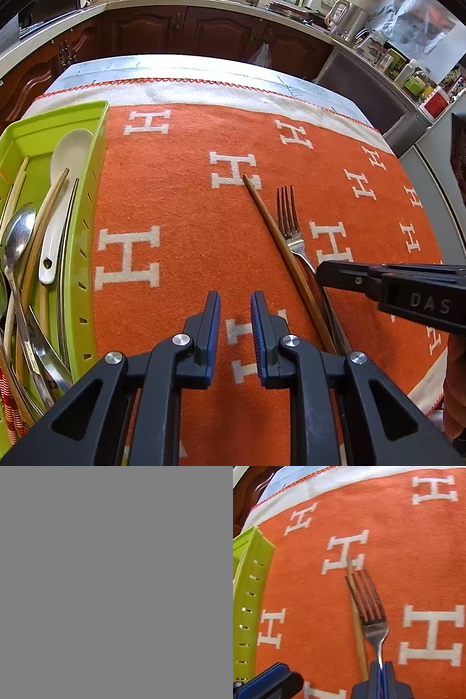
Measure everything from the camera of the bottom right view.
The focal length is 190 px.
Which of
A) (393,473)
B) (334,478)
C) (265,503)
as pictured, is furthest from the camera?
(265,503)

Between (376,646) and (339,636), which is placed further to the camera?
(339,636)

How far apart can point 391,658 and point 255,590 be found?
0.605 feet

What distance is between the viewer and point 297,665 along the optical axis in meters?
0.170

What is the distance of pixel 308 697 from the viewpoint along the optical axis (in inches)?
5.97

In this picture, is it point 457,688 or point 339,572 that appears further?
point 339,572

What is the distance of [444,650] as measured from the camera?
11.4cm

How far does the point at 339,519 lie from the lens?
21.1 cm

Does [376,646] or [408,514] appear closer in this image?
[376,646]

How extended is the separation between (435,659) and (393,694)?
0.179 feet

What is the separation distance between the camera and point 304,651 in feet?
0.561

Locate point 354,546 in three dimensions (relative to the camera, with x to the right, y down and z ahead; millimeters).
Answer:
(4, -36, 186)

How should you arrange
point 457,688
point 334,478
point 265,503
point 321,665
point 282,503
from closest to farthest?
point 457,688
point 321,665
point 334,478
point 282,503
point 265,503

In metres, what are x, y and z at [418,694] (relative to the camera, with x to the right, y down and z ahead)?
(0.047, 0.078, 0.110)

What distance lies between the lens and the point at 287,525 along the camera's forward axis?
0.863ft

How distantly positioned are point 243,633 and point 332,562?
133 mm

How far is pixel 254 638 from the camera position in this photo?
0.210 metres

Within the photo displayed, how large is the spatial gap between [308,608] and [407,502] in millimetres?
146

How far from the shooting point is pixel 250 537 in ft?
0.710

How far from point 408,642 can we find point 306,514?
0.697 feet

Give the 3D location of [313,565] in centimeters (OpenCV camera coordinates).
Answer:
(-3.9, -1.9, 20.4)

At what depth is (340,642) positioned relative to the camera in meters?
0.156

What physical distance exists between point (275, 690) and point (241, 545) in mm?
233
